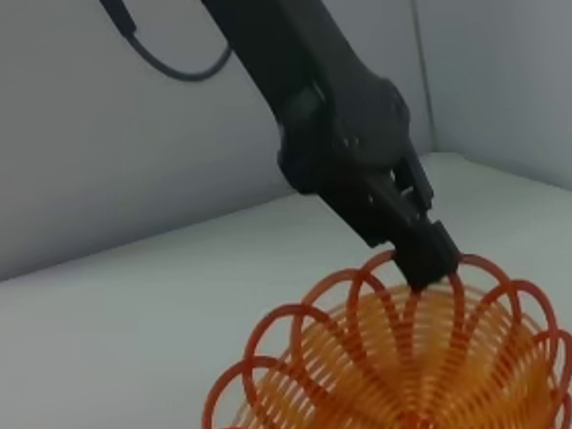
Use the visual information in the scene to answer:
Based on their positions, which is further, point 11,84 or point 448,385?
point 11,84

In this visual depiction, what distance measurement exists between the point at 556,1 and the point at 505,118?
121mm

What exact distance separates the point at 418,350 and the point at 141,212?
506 mm

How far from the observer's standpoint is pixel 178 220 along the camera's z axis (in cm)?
93.1

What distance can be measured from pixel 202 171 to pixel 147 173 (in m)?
0.042

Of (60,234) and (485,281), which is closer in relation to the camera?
(485,281)

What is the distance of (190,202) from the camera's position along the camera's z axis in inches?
36.66

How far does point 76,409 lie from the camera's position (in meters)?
0.636

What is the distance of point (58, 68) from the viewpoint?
34.40 inches

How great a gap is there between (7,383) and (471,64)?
417 mm

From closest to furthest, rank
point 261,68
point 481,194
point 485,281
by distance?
point 261,68
point 485,281
point 481,194

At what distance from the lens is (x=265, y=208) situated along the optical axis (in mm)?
929

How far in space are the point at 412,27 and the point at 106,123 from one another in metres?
0.252

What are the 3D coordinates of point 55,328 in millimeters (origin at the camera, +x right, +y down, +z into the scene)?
(-140, 70, 761)

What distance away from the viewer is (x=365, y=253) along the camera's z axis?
78.7 centimetres

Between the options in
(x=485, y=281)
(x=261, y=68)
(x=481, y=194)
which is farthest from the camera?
(x=481, y=194)

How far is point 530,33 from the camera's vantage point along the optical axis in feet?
2.708

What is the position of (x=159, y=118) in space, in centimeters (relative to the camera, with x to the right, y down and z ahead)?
(-9.2, -7.0, 90.8)

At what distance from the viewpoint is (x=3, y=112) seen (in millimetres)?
867

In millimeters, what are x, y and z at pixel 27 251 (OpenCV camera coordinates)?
(-185, 26, 894)

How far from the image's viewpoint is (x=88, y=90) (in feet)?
2.904

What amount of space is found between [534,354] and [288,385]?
87mm
